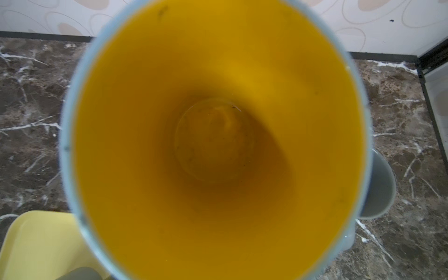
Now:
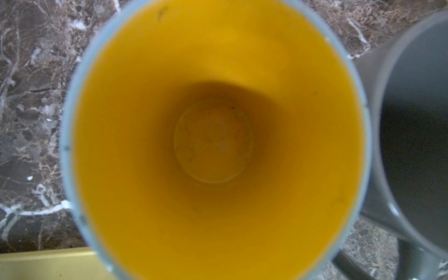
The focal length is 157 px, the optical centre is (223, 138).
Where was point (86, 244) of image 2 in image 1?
hidden
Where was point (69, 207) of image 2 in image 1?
hidden
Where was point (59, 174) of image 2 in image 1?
hidden
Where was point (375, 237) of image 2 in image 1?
[365, 255]
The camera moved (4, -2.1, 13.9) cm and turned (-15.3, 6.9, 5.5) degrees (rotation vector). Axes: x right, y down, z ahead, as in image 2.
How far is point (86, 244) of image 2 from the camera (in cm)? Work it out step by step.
Match in image 1: hidden, so can't triangulate
Estimated depth ≈ 14.5 cm
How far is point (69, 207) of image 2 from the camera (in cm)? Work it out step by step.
Match in image 1: hidden, so can't triangulate
Estimated depth ≈ 14.5 cm
